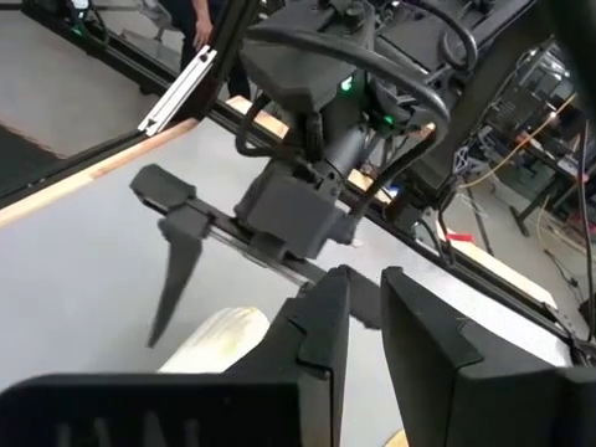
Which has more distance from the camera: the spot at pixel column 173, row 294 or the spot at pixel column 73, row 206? spot at pixel column 73, row 206
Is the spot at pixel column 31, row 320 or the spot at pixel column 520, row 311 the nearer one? spot at pixel column 31, row 320
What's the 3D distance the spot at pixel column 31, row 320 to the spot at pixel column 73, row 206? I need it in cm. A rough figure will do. 12
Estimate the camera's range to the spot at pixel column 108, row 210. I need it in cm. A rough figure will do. 39
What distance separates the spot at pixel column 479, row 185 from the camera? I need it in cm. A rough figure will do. 436
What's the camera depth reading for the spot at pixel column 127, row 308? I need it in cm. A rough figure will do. 32
